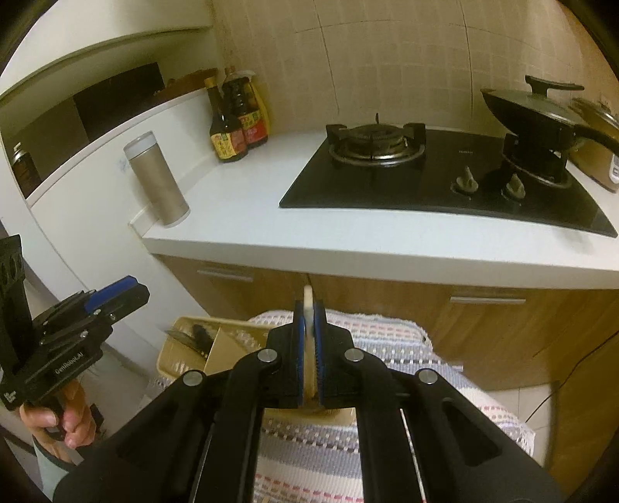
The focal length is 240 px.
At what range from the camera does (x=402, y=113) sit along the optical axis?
623 millimetres

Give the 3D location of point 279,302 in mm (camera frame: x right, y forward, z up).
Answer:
(-58, 470, -102)

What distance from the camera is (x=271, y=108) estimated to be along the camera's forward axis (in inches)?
29.01

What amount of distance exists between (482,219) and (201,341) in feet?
1.312

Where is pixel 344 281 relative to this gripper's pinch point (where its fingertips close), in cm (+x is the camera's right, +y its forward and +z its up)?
(5.3, 23.1, -0.8)

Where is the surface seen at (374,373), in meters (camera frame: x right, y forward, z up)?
(0.022, 0.070, -0.040)

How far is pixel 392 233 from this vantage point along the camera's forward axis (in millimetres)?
295

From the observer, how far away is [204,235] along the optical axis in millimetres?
388

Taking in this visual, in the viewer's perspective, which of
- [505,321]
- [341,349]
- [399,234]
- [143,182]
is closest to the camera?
[341,349]

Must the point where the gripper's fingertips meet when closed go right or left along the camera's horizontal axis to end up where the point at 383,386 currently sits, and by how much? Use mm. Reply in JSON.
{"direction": "right", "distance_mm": 22}

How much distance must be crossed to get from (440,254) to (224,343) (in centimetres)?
26.3

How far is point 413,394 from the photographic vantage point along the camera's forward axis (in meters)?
0.063

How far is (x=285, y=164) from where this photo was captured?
539 millimetres

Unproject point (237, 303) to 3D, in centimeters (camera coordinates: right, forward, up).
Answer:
(-17.0, 54.3, -12.2)

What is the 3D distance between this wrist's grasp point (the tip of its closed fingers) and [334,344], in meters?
0.041

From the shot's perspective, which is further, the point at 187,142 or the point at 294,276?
the point at 187,142

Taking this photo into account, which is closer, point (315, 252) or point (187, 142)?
point (315, 252)

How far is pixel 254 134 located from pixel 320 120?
9.07 inches

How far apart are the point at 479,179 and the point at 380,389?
43.7cm

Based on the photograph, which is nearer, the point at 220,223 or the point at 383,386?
the point at 383,386

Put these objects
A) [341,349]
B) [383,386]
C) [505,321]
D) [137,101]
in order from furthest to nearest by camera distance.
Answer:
[137,101] → [505,321] → [341,349] → [383,386]

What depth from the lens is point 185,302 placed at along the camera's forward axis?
24.09 inches

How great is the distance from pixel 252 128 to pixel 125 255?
1.690 ft

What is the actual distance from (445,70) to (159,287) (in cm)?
101.9

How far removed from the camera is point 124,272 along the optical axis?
42.2 centimetres

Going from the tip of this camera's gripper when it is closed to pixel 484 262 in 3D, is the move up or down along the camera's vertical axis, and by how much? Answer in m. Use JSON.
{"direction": "up", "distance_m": 0.023}

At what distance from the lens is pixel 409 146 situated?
45.5 centimetres
